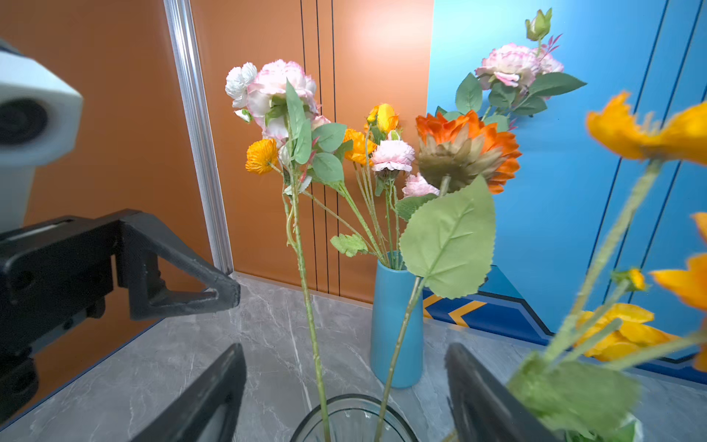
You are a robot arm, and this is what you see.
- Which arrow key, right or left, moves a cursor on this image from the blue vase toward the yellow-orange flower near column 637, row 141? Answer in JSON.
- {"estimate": "right"}
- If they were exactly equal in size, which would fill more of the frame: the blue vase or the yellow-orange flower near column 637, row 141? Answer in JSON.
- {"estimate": "the yellow-orange flower"}
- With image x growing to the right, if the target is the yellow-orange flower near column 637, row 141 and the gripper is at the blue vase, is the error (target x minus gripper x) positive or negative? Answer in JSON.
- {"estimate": "positive"}
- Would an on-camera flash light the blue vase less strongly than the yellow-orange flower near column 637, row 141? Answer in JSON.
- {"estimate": "yes"}
